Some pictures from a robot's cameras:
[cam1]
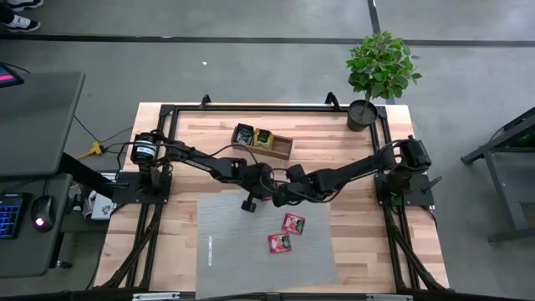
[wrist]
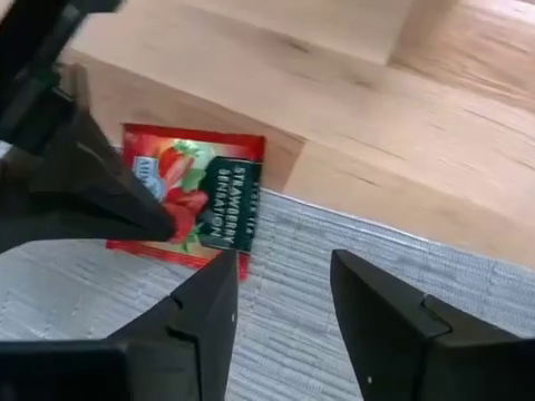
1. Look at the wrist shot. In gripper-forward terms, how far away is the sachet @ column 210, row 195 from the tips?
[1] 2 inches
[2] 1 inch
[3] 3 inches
[3] 3 inches
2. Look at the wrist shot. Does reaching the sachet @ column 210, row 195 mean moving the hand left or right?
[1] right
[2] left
[2] left
